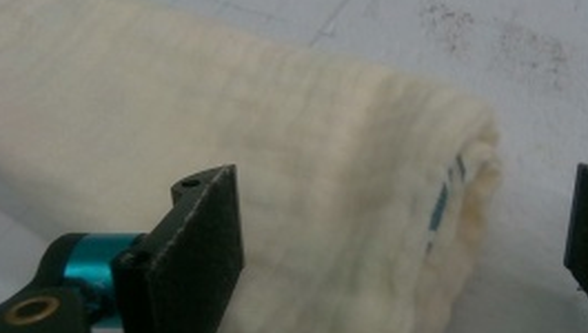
What's the range from the camera to the spot at 540,320? (Unit: cm) Digits only.
9

What's the range from the camera to the spot at 455,45? (Unit: cm) Digits only.
14

What's the range from the camera to the spot at 473,76? (Unit: cm) Digits only.
13

What's the range from the camera to the spot at 7,287? (Unit: cm) Digits only.
13

What's the range from the camera to the spot at 305,160? (Unit: cm) Digits only.
10

What's the range from the camera to the spot at 132,216? (Unit: cm) Digits only.
10

what is distance of the spot at 502,154 to the camera
(Unit: cm) Digits only.
12

Length of the straight line joining the spot at 132,216 and the spot at 305,160? (Unit: cm) Digits only.
4

